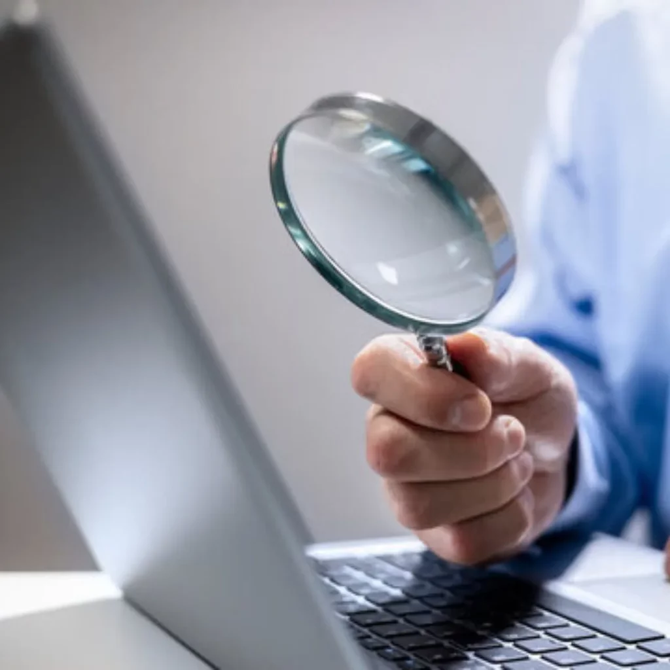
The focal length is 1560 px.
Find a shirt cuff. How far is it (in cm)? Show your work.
Position in the image: (585, 478)
Opposite edges: (577, 528), (587, 406)
Size in the image = √((587 - 577)² + (528 - 406)²) = 122 px
Actual size ≈ 7.1 cm
Distance = focal length · actual size / size in the image = 1560 · 7.1 / 122 = 90.8 cm
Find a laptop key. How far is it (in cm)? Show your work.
Position in the image: (598, 619)
Opposite edges: (539, 598), (659, 638)
Size in the image = √((659 - 539)² + (638 - 598)²) = 126 px
Actual size ≈ 5.6 cm
Distance = focal length · actual size / size in the image = 1560 · 5.6 / 126 = 69.3 cm
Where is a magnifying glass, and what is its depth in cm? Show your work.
Position in the image: (394, 216)
Opposite edges: (300, 115), (485, 314)
Size in the image = √((485 - 300)² + (314 - 115)²) = 272 px
Actual size ≈ 10.6 cm
Distance = focal length · actual size / size in the image = 1560 · 10.6 / 272 = 60.8 cm
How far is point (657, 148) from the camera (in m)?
1.06
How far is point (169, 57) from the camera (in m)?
1.17
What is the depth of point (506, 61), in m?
1.31
